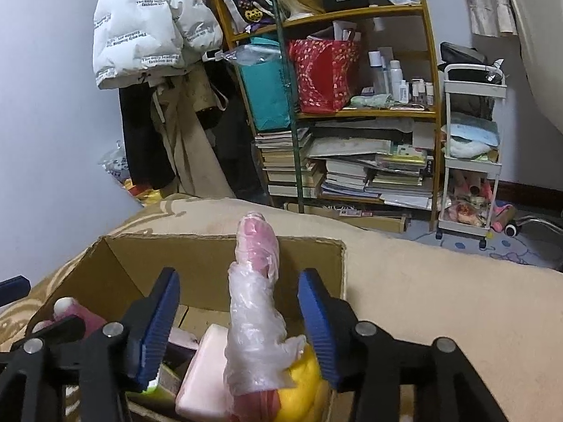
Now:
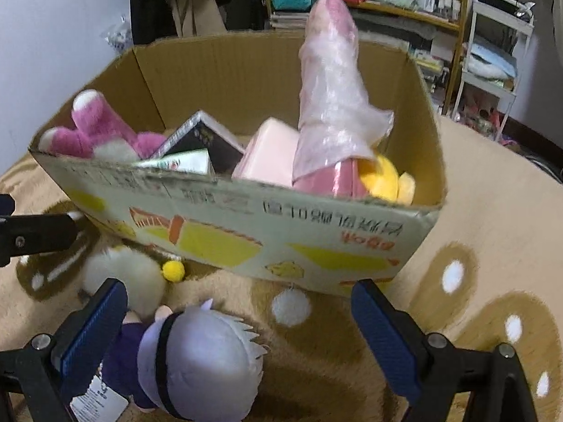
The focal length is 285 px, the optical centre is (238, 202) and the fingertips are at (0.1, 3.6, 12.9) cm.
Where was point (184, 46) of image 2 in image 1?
[148, 242]
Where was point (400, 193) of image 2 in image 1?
[315, 401]
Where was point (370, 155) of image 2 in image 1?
[278, 385]
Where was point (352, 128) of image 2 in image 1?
[262, 366]
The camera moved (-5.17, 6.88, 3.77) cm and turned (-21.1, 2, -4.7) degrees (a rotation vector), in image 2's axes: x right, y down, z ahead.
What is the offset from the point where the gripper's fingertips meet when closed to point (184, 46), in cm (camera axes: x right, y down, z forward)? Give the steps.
In image 1: (148, 242)
Lens distortion: too large to triangulate
Depth by eye ≈ 21.5 cm
Right of the camera ≈ -4.6 cm
Down from the camera ≈ -13.4 cm
From the fingertips = (right, down, depth) − fingertips = (-4.6, -13.4, 21.5) − (0.1, 3.6, 12.9) = (-4.7, -17.0, 8.6) cm
Would the fingertips close on that exact spot? no
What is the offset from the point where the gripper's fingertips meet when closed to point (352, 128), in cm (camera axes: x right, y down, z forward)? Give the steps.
In image 1: (262, 366)
Lens distortion: too large to triangulate
Depth by eye ≈ 12.1 cm
Right of the camera ≈ 5.3 cm
Down from the camera ≈ -3.4 cm
From the fingertips = (right, down, depth) − fingertips = (5.3, -3.4, 12.1) − (0.1, 3.6, 12.9) = (5.2, -7.0, -0.8) cm
Would the fingertips close on that exact spot? no
